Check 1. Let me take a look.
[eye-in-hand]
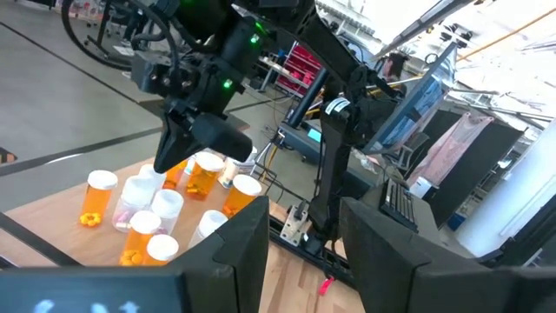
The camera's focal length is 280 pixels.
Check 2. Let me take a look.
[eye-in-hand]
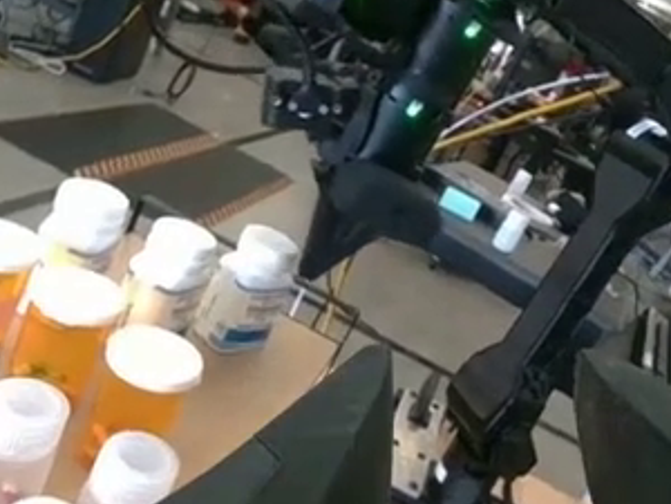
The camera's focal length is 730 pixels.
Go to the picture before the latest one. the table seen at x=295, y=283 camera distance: 60 cm.
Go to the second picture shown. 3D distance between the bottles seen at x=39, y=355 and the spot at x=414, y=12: 28 cm.
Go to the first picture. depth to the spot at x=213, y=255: 6 cm.
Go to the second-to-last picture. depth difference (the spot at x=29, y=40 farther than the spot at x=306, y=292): 257 cm.
